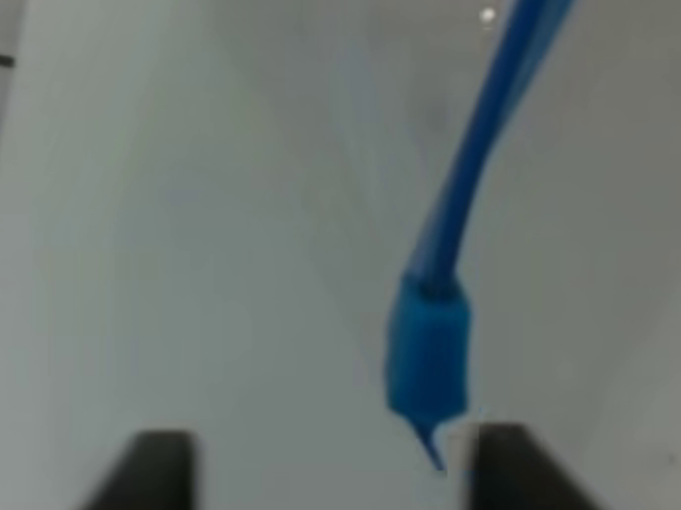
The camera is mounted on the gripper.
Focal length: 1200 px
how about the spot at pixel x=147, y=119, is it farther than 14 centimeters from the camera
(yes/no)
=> yes
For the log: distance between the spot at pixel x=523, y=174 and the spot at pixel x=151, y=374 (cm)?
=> roughly 10.6 centimeters
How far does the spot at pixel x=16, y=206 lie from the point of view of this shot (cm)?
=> roughly 31.0 centimeters
